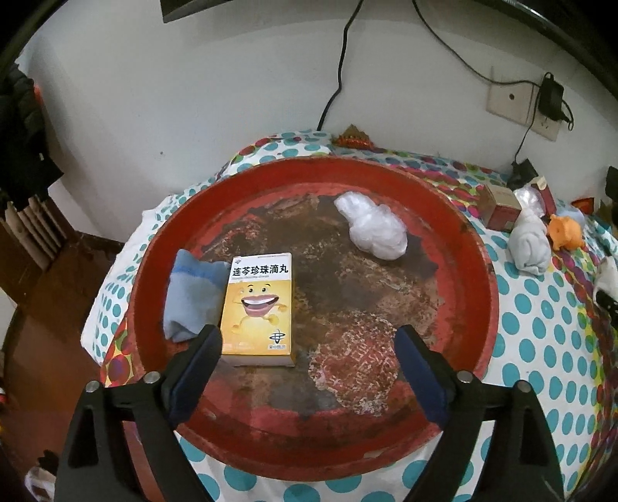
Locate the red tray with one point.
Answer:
(483, 270)

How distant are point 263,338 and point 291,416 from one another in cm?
6.0

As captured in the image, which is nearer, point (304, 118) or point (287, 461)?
point (287, 461)

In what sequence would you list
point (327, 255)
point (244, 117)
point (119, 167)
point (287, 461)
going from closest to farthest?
point (287, 461)
point (327, 255)
point (244, 117)
point (119, 167)

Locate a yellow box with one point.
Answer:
(259,305)

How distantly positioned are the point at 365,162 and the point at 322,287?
0.17 meters

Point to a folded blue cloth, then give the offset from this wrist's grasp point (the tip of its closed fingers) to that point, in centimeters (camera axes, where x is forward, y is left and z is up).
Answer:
(191, 295), offset (3.5, 8.8, 0.9)

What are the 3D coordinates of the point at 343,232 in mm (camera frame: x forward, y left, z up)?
(250, -38, 32)

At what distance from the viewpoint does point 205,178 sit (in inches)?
22.13

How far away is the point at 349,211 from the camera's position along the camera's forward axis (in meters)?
0.22

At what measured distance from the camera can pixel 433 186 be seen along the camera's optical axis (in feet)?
0.97

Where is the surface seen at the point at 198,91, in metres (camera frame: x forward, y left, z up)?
(0.366, 0.230, 0.358)

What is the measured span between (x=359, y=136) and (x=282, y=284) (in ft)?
1.07

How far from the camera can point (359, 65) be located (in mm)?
278

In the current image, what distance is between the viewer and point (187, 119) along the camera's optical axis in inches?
16.79

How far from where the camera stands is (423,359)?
0.248 feet

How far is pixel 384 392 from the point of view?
0.479 feet

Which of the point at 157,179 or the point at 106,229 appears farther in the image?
the point at 106,229

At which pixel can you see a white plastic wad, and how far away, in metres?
(373, 228), 0.200 metres

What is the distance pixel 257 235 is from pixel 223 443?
205mm

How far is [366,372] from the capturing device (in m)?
0.16
